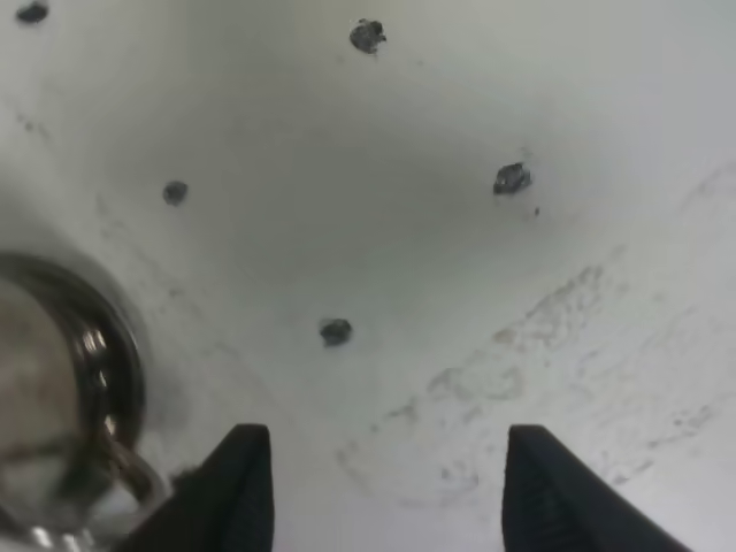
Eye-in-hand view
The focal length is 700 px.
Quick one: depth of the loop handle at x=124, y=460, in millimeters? Maybe 237mm.
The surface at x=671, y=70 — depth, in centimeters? The surface at x=671, y=70 sits about 22.4cm away.
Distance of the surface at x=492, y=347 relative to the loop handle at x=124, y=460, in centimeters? Around 12.9cm, point to point.
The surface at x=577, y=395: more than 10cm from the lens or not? Yep
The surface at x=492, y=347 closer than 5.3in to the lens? Nope
